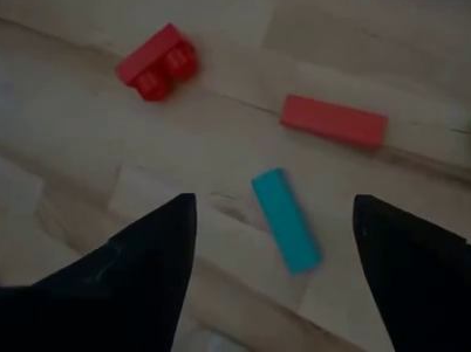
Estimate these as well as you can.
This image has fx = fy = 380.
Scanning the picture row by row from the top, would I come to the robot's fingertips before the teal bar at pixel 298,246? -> Yes.
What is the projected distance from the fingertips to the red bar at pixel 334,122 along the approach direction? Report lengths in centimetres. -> 17.4cm.
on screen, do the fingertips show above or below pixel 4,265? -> Above.
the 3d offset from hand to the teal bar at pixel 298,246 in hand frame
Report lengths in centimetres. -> Right 3.0cm, down 11.3cm, forward 14.0cm.
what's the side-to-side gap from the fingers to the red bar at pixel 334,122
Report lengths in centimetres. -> Right 5.7cm.
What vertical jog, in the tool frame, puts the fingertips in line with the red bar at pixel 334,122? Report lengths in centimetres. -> Down 2.9cm.
